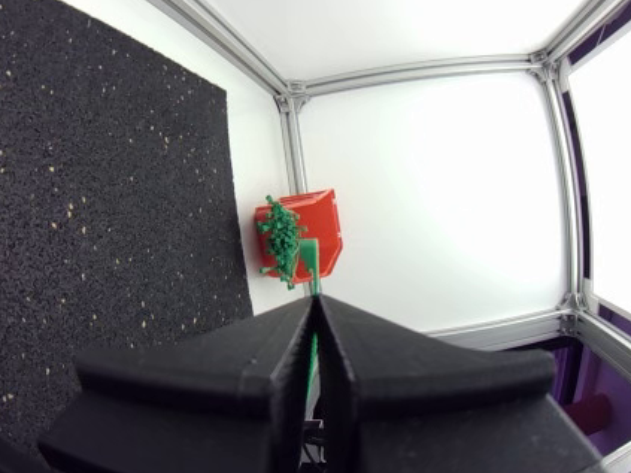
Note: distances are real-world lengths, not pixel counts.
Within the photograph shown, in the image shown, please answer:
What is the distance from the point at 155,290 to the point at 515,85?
0.952m

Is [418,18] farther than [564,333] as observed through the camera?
No

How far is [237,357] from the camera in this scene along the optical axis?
0.051 m

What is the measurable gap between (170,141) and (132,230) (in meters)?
0.131

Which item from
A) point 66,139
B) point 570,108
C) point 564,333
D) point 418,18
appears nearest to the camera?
point 66,139

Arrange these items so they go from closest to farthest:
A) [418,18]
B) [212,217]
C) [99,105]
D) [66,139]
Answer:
[66,139] < [99,105] < [212,217] < [418,18]

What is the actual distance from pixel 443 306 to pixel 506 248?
0.764ft

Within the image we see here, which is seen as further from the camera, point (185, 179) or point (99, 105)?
point (185, 179)

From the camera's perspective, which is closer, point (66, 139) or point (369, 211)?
point (66, 139)

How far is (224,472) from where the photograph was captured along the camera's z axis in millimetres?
29

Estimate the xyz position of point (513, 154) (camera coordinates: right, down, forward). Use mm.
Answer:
(531, -210, 773)

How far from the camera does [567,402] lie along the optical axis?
2.168m

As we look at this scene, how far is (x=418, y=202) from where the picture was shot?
849mm

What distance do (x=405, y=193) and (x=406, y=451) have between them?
33.90 inches

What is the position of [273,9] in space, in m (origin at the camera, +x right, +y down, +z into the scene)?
(-0.071, -0.383, 0.478)

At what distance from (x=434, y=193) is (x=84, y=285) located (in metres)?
0.801

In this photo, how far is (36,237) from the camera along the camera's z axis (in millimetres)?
184

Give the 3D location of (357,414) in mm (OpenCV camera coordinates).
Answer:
(5, 22, 38)

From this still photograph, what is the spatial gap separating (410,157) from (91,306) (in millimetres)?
792

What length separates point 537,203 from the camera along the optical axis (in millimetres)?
773

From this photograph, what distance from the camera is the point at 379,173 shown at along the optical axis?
0.862m

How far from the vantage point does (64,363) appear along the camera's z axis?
192 millimetres

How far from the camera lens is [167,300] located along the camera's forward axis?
0.336m
